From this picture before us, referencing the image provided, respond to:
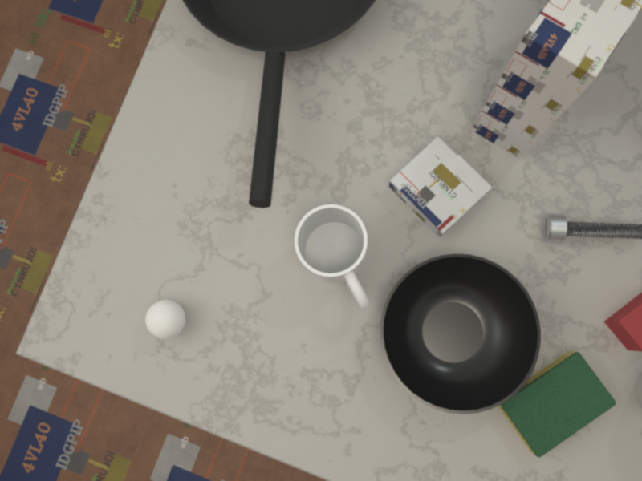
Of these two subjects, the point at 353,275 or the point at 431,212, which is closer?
the point at 353,275

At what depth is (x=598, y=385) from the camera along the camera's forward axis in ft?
1.90

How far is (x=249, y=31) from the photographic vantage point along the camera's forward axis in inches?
26.65

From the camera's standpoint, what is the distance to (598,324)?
611mm

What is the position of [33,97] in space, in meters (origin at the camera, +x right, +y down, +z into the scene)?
(-0.663, -0.330, 1.390)

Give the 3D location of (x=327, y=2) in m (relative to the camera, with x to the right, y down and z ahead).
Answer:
(0.007, -0.267, 0.676)

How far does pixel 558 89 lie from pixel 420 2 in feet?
0.85

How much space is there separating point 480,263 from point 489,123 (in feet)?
0.47

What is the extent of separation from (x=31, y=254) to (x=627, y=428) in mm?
1210

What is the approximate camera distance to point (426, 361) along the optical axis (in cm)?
61.2

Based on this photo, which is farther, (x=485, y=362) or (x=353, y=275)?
(x=485, y=362)

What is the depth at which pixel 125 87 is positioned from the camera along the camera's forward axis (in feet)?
4.52

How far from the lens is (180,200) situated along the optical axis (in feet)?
2.16

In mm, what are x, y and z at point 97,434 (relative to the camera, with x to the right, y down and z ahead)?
(-471, 410, 1271)

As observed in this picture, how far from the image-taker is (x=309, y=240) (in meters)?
0.64

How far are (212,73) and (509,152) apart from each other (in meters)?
0.34

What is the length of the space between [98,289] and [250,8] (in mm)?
355

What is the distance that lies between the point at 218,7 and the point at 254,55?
2.78 inches

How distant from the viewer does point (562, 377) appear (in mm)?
582

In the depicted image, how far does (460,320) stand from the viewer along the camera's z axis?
61.7 cm
